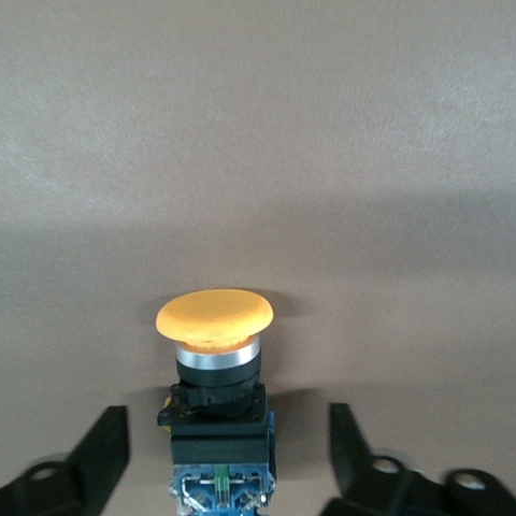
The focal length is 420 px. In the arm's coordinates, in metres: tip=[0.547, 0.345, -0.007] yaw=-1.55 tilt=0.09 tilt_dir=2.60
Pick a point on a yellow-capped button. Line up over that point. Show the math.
Yellow-capped button: pixel (213, 319)
Spot straight below the gripper: (229, 420)
Error right in the picture ≈ -0.001 m
Error up in the picture ≈ 0.047 m
Picture right, in the arm's axes = (cos(yaw), sin(yaw)) = (cos(-1.55), sin(-1.55)) = (0.021, -1.000)
Picture up, in the arm's axes = (-sin(yaw), cos(yaw)) = (1.000, 0.021)
Move = error right × picture right + error up × picture up = -0.001 × (0.021, -1.000) + 0.047 × (1.000, 0.021) = (0.047, 0.002) m
Target = tip + move = (0.547, 0.345) + (0.047, 0.002) = (0.594, 0.347) m
Length of the move = √(0.047² + 0.002²) = 0.047 m
Lined up before the move (within 0.02 m)? 0.047 ≥ 0.02, so no
